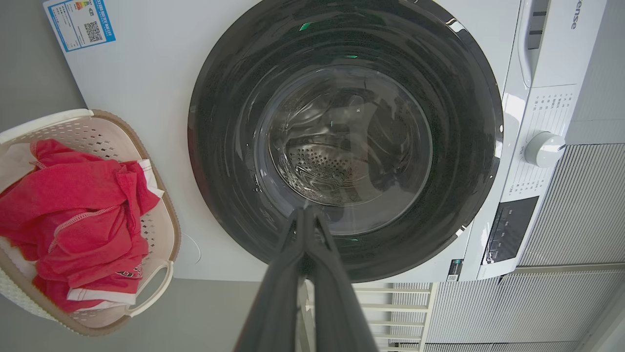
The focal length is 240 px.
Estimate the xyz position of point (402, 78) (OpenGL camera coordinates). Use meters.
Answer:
(0.121, 0.123, -0.319)

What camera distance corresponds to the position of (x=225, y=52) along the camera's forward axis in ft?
0.968

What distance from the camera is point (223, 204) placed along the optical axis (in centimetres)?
38.9

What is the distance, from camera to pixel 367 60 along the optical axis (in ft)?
1.023

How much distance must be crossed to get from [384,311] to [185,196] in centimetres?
123.9

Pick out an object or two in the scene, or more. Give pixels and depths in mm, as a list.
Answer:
- cream basket (161,230): 428 mm
- white knob (544,148): 334 mm
- washing machine (146,122): 384 mm
- red clothes (73,205): 272 mm

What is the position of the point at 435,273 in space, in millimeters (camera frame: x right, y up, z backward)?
(241, -202, -463)

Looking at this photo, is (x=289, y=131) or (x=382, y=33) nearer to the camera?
(x=382, y=33)

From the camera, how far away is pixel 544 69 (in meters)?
0.292

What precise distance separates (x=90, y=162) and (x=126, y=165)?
6.0 centimetres

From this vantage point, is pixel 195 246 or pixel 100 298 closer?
pixel 100 298

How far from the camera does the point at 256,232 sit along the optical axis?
1.344 ft

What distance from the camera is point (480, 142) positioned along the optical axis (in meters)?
0.319

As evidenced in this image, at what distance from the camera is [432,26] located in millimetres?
268

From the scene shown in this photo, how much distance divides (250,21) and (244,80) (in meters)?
0.069

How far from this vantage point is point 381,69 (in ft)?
1.048

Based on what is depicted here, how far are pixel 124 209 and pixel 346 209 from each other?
0.345m
